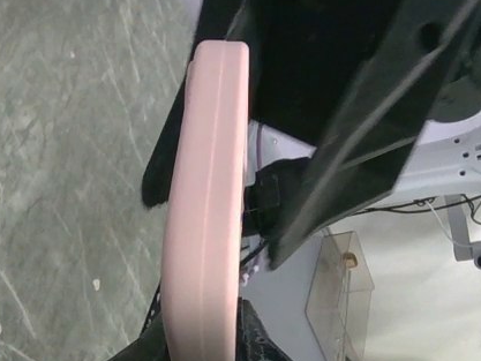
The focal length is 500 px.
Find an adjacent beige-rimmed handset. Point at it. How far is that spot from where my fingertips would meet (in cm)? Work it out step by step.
Where the fingertips would meet: at (214, 307), depth ≈ 14.9 cm
Adjacent beige-rimmed handset: at (201, 248), depth ≈ 7.5 cm
Forward = object depth − fingertip depth = 7.5 − 14.9 = -7.4 cm
Right of the fingertips ≈ 0.1 cm
Down from the fingertips ≈ -1.7 cm
Distance = √(forward² + right² + down²) = √((-7.4)² + 0.1² + (-1.7)²) = 7.6 cm
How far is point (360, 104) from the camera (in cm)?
14.8
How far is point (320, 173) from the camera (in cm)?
14.5
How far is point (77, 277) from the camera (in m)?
0.43
